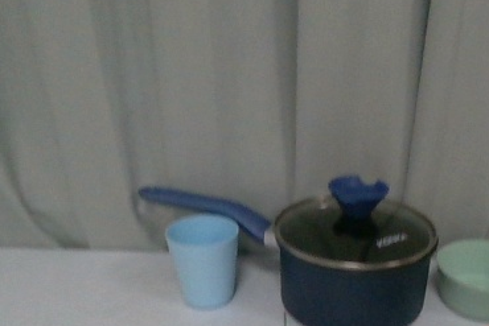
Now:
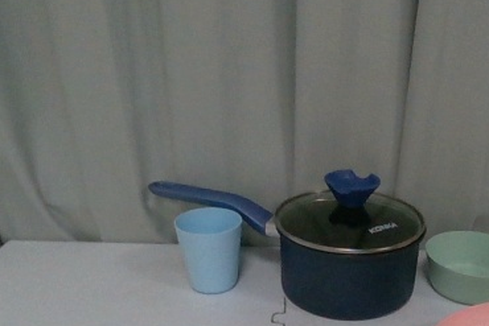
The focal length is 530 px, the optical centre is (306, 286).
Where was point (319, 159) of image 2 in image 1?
[322, 162]
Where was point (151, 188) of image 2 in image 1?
[141, 193]
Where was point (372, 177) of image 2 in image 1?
[379, 184]
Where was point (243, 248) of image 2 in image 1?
[240, 258]
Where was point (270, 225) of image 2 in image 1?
[269, 234]
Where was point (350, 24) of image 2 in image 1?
[357, 16]
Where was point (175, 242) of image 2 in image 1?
[166, 251]
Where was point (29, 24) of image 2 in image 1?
[6, 15]
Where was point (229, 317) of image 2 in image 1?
out of view
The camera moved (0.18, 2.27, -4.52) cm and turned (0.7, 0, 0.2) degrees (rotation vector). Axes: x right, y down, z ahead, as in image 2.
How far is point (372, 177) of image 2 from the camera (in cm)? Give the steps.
Match in image 1: (379, 184)
Lens distortion: small
Without the rotation = (379, 184) rotated by (-0.7, 0, -0.2) degrees = (378, 190)
Parallax in y = 190 - 177 = 13 px
Pixels from centre = 190 - 286 = -96 px
Depth = (focal length * move down - pixels from centre * move ahead) / parallax = (530 * 2.27 - (-96) * (-4.52)) / 13 = (1203.1 - 433.92) / 13 = 769.18 / 13 = 59.2 cm
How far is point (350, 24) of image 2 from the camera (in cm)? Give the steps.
Match in image 1: (357, 16)
Lens distortion: small
Without the rotation = (357, 16) rotated by (-0.7, 0, -0.2) degrees = (356, 24)
Parallax in x = 356 - 350 = 6 px, too small to triangulate
Depth by eye: about 54.8 cm
